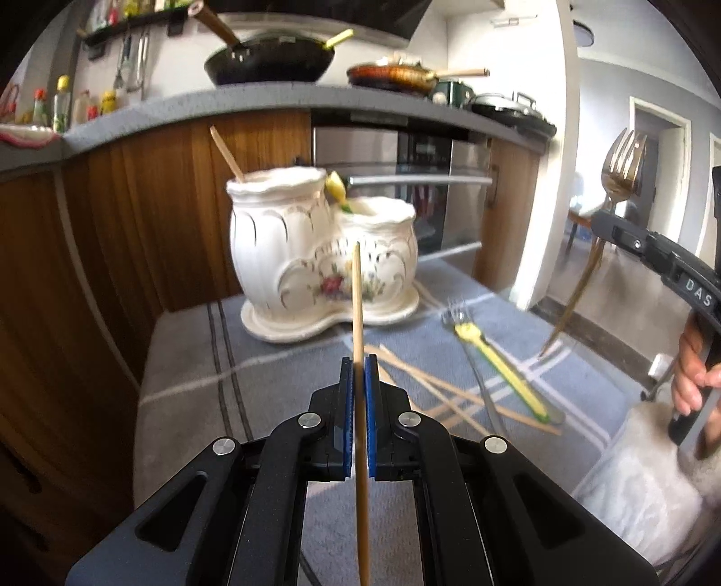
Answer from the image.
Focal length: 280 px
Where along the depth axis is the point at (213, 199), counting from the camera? 40.0 cm
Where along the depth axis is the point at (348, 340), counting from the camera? 27.1 cm
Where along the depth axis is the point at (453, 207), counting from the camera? 73.0 cm
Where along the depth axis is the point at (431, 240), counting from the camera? 74.4 cm
